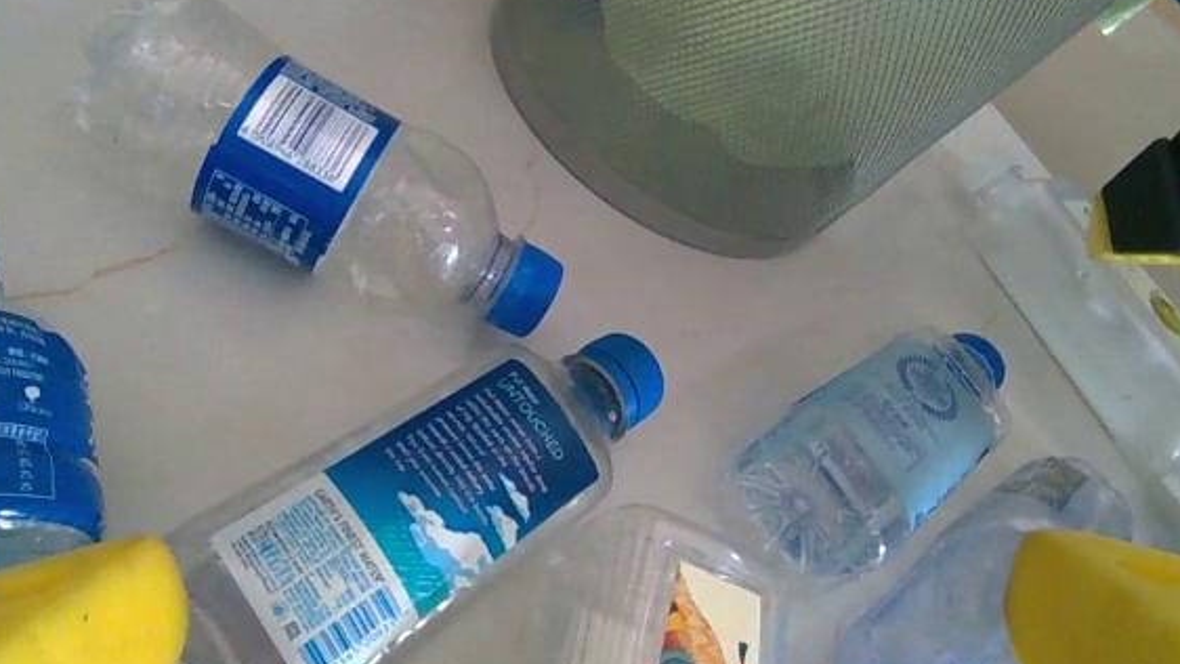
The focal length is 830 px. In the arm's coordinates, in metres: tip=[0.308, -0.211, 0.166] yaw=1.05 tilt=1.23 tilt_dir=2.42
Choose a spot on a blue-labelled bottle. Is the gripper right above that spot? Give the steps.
Blue-labelled bottle: at (399, 557)
Going straight down, the gripper lands: below the image
Gap right in the image: about 0.003 m
Gap up in the image: about 0.039 m
Image right, in the arm's axes = (cos(yaw), sin(yaw)) = (cos(1.05), sin(1.05)) = (0.498, 0.867)
Image up, in the arm's axes = (-sin(yaw), cos(yaw)) = (-0.867, 0.498)
Move = gap right * image right + gap up * image up = 0.003 * (0.498, 0.867) + 0.039 * (-0.867, 0.498) = (-0.032, 0.022) m
Goal = tip + move = (0.308, -0.211) + (-0.032, 0.022) = (0.276, -0.189) m
Distance to move = sqrt((-0.032)^2 + 0.022^2) = 0.039 m
Lined up (within 0.02 m)? 0.039 >= 0.02, so no
